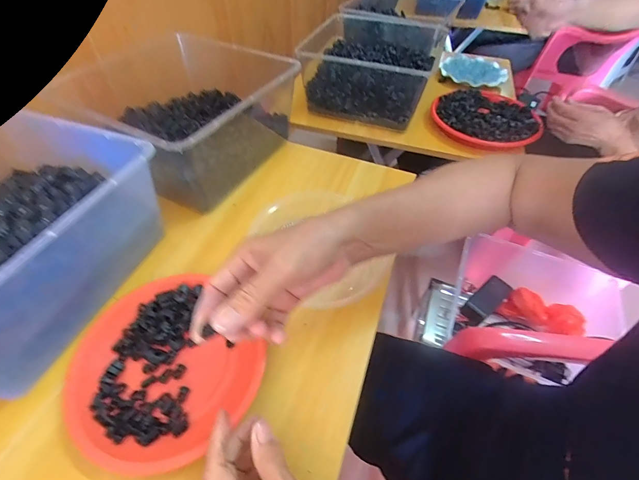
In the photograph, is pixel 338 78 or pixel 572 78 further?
pixel 572 78

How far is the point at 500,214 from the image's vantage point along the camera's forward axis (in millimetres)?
311

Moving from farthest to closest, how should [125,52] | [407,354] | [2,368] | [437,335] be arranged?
[437,335] > [125,52] > [407,354] > [2,368]

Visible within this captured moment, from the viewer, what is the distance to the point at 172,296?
0.371m

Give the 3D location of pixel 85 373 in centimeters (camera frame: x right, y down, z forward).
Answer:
(-24.4, 13.8, 31.8)

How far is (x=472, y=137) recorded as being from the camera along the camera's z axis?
0.667 meters

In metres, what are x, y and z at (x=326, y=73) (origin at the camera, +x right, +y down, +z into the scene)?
(0.017, -0.419, 0.773)

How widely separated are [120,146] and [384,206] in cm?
33.1

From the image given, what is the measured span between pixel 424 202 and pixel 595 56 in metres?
1.529

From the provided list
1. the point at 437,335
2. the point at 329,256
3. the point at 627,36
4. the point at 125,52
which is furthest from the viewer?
the point at 627,36

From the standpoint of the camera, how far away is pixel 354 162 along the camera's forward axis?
0.592 metres

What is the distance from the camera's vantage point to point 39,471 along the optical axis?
0.279 metres

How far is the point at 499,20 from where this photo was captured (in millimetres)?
1320

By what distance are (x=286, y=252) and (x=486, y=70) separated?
92.8cm

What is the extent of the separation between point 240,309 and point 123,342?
0.706 ft

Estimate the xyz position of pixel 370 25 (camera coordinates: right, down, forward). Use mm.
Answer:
(141, -599, 861)

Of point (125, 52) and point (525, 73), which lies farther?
point (525, 73)

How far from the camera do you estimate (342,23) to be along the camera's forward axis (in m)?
0.914

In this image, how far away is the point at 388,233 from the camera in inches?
11.02

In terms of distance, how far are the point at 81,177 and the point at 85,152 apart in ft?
0.122

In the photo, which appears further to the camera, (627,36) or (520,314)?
(627,36)

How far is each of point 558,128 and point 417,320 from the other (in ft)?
1.955

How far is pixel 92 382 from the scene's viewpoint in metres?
0.315
